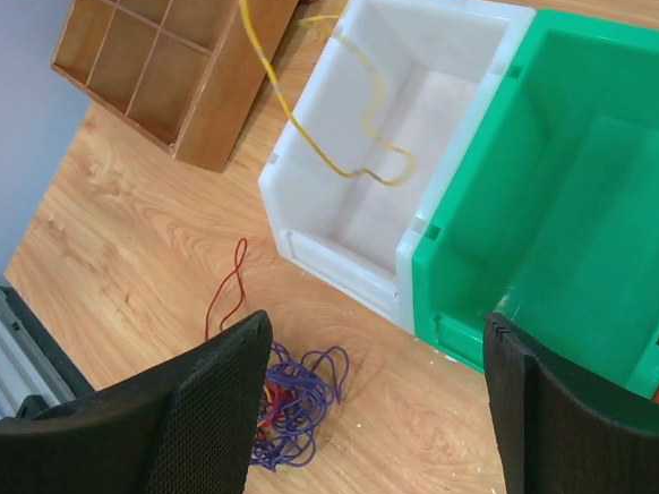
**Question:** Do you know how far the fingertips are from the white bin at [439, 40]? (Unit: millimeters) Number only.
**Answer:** 222

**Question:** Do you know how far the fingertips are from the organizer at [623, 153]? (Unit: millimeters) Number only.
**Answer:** 209

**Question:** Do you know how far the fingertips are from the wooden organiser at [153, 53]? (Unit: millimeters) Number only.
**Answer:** 398

